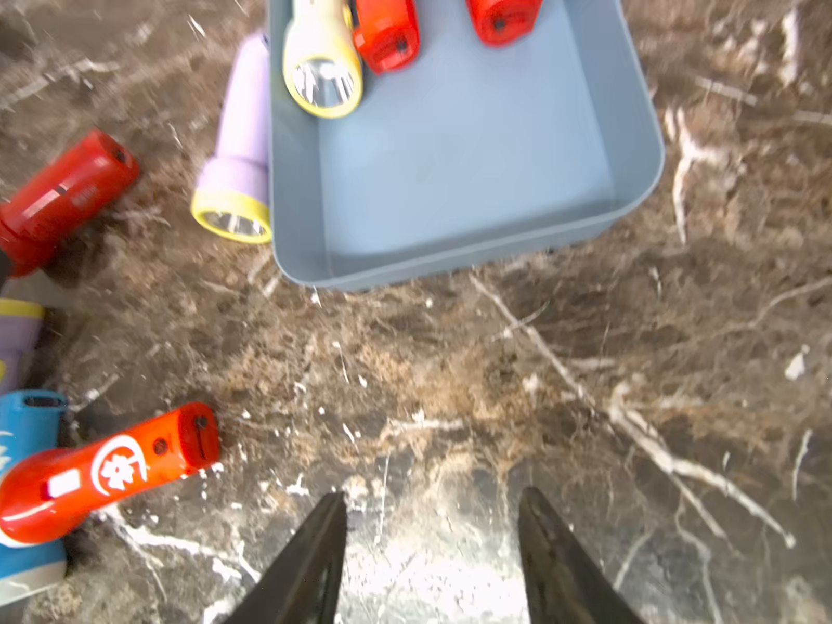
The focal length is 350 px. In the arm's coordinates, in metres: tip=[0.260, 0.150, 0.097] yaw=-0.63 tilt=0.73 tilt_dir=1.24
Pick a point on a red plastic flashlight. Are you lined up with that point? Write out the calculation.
Red plastic flashlight: pixel (42, 499)
Spot straight below the gripper: (476, 456)
Gap right in the picture ≈ -0.235 m
Gap up in the picture ≈ -0.027 m
Picture right, in the arm's axes = (cos(yaw), sin(yaw)) = (cos(-0.63), sin(-0.63)) = (0.808, -0.589)
Picture up, in the arm's axes = (-sin(yaw), cos(yaw)) = (0.589, 0.808)
Move = gap right × picture right + gap up × picture up = -0.235 × (0.808, -0.589) + (-0.027) × (0.589, 0.808) = (-0.206, 0.117) m
Goal = tip + move = (0.260, 0.150) + (-0.206, 0.117) = (0.054, 0.267) m
Length of the move = √((-0.206)² + 0.117²) = 0.237 m
Lined up (within 0.02 m)? 0.237 ≥ 0.02, so no
